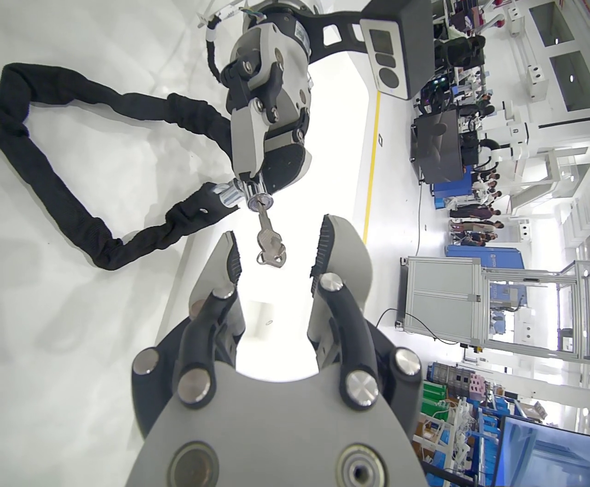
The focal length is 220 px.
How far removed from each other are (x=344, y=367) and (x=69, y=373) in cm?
24.9

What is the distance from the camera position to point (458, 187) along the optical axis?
13.888 feet

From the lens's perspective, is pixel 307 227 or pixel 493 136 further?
pixel 493 136

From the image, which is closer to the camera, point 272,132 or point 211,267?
point 211,267

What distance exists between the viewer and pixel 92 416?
18.6 centimetres

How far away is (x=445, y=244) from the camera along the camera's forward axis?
5824mm

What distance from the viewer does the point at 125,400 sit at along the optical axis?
206 mm

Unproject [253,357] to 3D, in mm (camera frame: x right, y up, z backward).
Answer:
(-43, -151, -275)

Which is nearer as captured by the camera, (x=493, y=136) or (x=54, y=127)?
(x=54, y=127)

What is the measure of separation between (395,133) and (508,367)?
641.9cm

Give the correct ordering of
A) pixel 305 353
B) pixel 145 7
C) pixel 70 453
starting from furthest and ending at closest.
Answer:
pixel 305 353 → pixel 145 7 → pixel 70 453

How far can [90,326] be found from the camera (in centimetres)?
19.0

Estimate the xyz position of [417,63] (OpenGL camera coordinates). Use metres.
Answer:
(0.084, 0.112, -0.132)

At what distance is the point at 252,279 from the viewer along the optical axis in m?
0.276

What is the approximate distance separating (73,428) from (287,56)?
36.4 centimetres

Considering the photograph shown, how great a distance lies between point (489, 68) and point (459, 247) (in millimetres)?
3977

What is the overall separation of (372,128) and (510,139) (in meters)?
3.065

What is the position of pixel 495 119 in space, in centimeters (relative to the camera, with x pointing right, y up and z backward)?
(385.3, 218.3, -371.0)

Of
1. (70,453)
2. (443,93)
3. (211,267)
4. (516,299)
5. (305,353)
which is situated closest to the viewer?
(211,267)

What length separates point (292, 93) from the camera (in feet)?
0.559

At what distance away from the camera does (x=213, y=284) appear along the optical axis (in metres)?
0.092

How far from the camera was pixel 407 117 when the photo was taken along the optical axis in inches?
136.94

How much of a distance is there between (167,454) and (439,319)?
3158 millimetres
